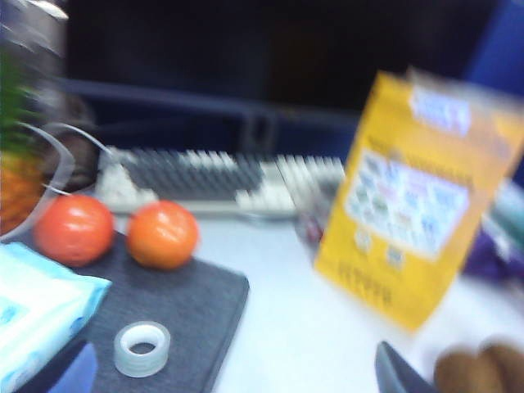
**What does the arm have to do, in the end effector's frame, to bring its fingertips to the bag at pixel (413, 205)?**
6.3 inches right, then 4.7 inches down, then 11.0 inches forward

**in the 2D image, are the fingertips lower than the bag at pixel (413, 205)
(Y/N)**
Y

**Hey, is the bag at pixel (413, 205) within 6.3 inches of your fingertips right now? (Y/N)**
N

